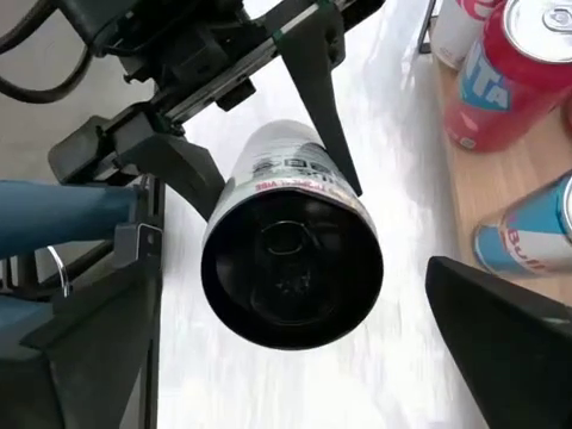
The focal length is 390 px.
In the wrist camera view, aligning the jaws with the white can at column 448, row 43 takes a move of 14 cm right and 8 cm up.
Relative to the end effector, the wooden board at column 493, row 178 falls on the right.
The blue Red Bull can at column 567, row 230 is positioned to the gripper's right.
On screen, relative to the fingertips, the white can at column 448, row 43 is higher.
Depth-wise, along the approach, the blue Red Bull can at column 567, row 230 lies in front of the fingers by 6 cm.
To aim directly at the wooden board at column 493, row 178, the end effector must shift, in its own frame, down.
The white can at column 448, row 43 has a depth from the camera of 30 cm.
